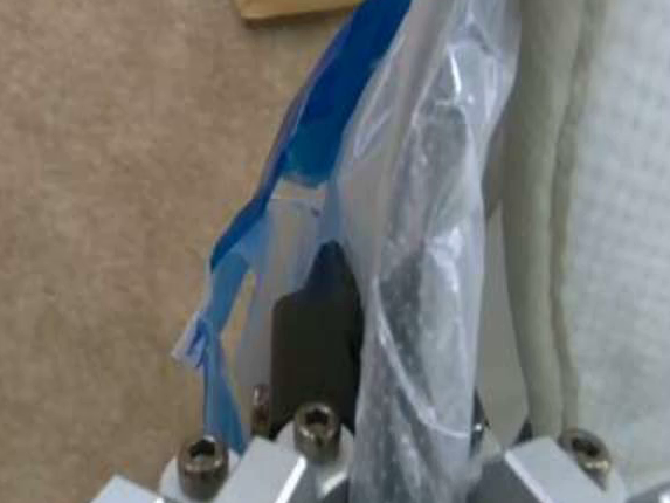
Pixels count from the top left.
Kindly provide the distance between the spot at x=115, y=201 and the spot at x=146, y=98. Report lengths in inches. A rough figure will do. Say it as you would aloud.
=> Three inches
Estimate the distance that separates the spot at x=324, y=303 and the spot at x=41, y=263. Report lengths in inches. A rough figure will do. Say it as you would aloud.
=> Thirteen inches
How much distance separates the camera from the spot at x=61, y=318? Report lengths in inches. A rough figure will do. Say it as you would aloud.
=> Fifteen inches
i need the depth for the spot at x=85, y=123
Report lengths in inches. A rough figure will do. Say it as you would aloud.
=> Seventeen inches
What distance separates the spot at x=85, y=123 from the spot at x=166, y=9? Report lengths in inches. A rough figure will do. Say it as you would aloud.
=> Four inches
Is the spot at x=41, y=263 nearer to the camera than the spot at x=146, y=98, or the other way round?
=> The spot at x=41, y=263
Need to know if the spot at x=324, y=303 is further from the camera than the spot at x=115, y=201. Reply YES or NO.
=> NO
